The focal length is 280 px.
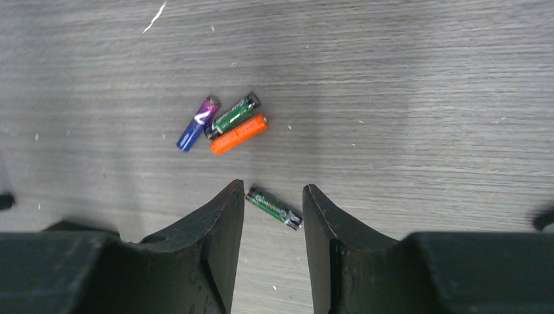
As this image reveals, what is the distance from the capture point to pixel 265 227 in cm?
21.1

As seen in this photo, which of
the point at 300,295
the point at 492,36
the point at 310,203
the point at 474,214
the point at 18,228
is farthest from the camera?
the point at 18,228

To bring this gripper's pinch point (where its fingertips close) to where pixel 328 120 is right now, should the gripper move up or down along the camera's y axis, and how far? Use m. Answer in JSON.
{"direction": "up", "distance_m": 0.040}

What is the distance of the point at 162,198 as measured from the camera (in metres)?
0.228

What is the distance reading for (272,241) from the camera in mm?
213

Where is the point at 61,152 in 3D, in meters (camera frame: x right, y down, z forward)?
(-0.187, -0.005, 0.241)

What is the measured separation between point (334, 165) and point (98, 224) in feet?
0.728

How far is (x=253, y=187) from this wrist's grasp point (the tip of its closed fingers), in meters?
0.056

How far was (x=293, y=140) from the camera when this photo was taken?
0.186m

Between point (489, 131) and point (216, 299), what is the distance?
0.163 meters

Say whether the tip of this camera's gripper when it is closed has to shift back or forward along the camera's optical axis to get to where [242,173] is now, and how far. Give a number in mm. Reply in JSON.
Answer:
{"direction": "forward", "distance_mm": 53}

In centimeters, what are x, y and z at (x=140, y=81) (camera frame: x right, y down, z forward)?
(-9.9, -5.5, 20.1)

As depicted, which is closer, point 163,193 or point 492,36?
point 492,36

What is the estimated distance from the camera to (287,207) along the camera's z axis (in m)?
0.201

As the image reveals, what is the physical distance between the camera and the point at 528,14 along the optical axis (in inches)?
5.36

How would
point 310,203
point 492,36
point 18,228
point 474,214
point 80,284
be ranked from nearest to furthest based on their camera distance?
1. point 80,284
2. point 310,203
3. point 492,36
4. point 474,214
5. point 18,228

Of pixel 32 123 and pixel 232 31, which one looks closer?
pixel 232 31

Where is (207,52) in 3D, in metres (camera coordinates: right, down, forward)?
(-0.046, -0.068, 0.182)

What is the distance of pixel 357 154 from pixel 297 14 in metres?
0.091

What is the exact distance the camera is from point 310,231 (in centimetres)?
11.2

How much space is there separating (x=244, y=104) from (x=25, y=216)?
26.9 cm

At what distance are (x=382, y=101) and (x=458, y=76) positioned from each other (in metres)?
0.041

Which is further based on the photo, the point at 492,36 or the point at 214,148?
the point at 214,148

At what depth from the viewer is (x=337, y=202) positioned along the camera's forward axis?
190 mm

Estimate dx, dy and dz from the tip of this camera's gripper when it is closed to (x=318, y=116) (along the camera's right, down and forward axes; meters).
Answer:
(0.028, -0.043, 0.027)

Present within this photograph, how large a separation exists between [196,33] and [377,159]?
0.458 ft

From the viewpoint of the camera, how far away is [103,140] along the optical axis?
0.741ft
